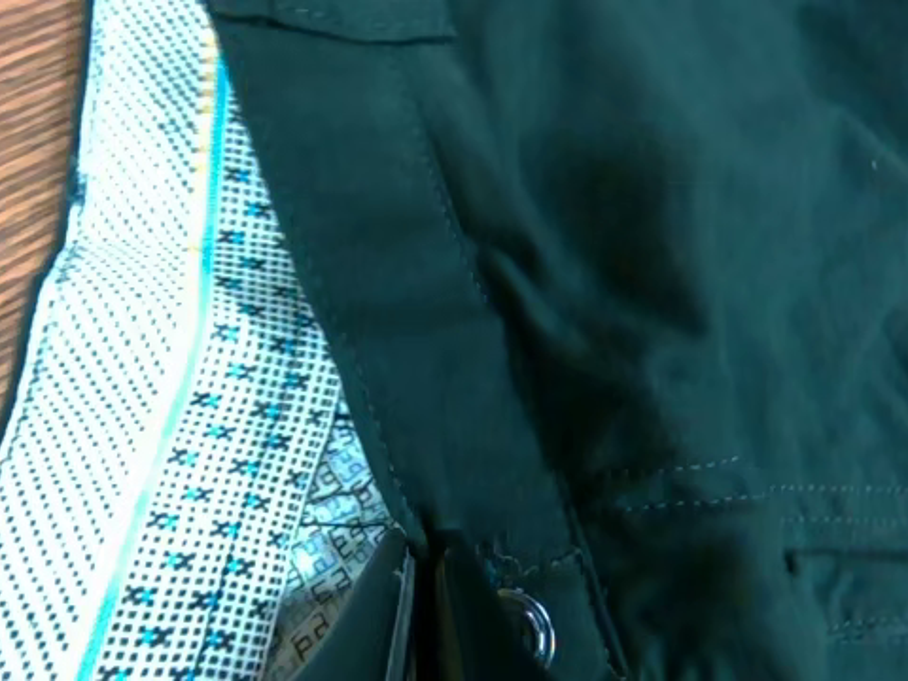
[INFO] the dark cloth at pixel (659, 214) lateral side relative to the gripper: Right.
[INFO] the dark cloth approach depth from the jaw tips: 55 millimeters.
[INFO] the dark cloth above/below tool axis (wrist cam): 40 millimeters up.
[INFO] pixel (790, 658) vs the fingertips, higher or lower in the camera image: Lower.
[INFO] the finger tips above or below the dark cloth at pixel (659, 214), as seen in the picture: Below.
